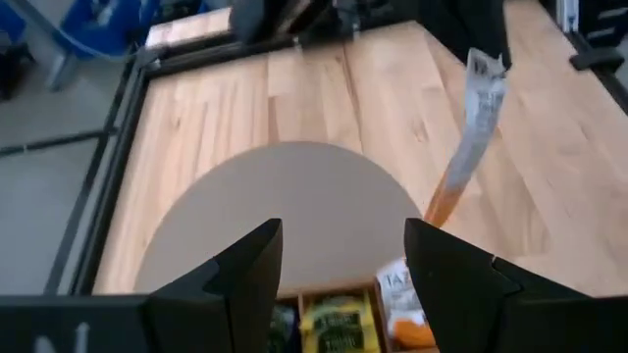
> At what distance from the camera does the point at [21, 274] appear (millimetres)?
1511 millimetres.
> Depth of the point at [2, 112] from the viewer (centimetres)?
224.5 centimetres.
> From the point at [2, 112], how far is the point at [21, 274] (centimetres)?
144.3 centimetres.
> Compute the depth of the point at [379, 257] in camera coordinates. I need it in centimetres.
37.1 centimetres.
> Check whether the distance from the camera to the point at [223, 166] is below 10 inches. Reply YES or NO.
NO.
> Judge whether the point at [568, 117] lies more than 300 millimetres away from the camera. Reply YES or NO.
YES.
